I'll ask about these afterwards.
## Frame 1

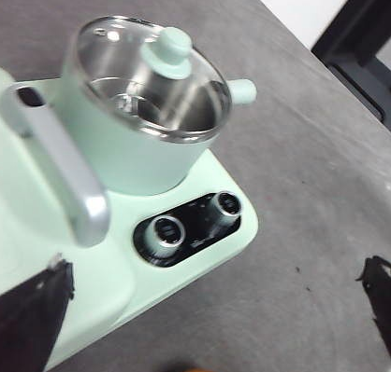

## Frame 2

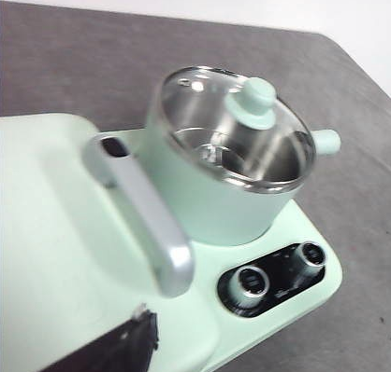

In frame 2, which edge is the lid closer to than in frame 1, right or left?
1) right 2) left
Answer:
1
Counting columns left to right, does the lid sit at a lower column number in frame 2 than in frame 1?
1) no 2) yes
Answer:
1
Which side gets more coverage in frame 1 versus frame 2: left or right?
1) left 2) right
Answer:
2
